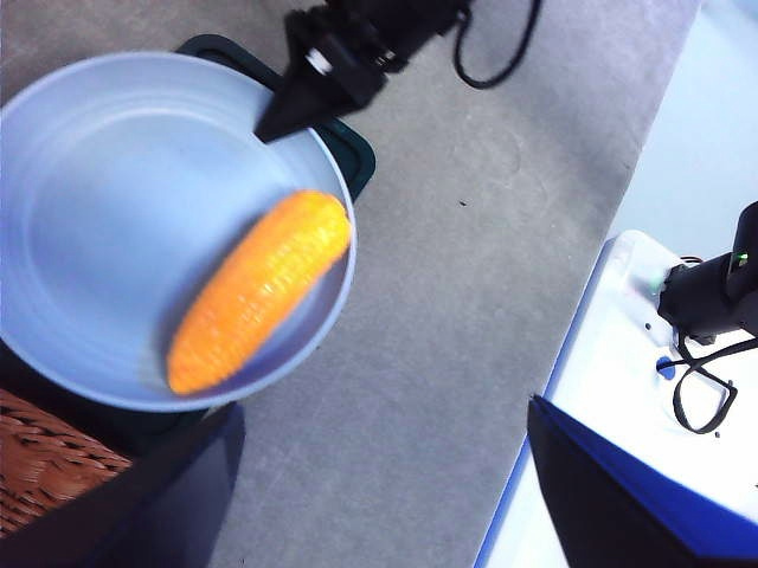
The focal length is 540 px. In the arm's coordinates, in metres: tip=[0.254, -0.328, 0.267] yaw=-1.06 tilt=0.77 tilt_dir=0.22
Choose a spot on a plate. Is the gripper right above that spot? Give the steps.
Plate: pixel (108, 212)
Spot straight below the gripper: (287, 466)
Gap right in the picture ≈ -0.114 m
Gap up in the picture ≈ 0.132 m
Picture right, in the arm's axes = (cos(yaw), sin(yaw)) = (cos(-1.06), sin(-1.06)) = (0.489, -0.872)
Picture up, in the arm's axes = (-sin(yaw), cos(yaw)) = (0.872, 0.489)
Move = gap right * picture right + gap up * picture up = -0.114 * (0.489, -0.872) + 0.132 * (0.872, 0.489) = (0.059, 0.164) m
New position = tip + move = (0.254, -0.328) + (0.059, 0.164) = (0.313, -0.164) m
Distance to move = sqrt(0.059^2 + 0.164^2) = 0.174 m
Lined up (within 0.02 m)? 0.174 >= 0.02, so no
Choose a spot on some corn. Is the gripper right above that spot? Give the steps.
Corn: pixel (259, 291)
Spot straight below the gripper: (287, 466)
Gap right in the picture ≈ -0.029 m
Gap up in the picture ≈ 0.087 m
Picture right, in the arm's axes = (cos(yaw), sin(yaw)) = (cos(-1.06), sin(-1.06)) = (0.489, -0.872)
Picture up, in the arm's axes = (-sin(yaw), cos(yaw)) = (0.872, 0.489)
Move = gap right * picture right + gap up * picture up = -0.029 * (0.489, -0.872) + 0.087 * (0.872, 0.489) = (0.062, 0.068) m
New position = tip + move = (0.254, -0.328) + (0.062, 0.068) = (0.316, -0.260) m
Distance to move = sqrt(0.062^2 + 0.068^2) = 0.092 m
Lined up (within 0.02 m)? 0.092 >= 0.02, so no
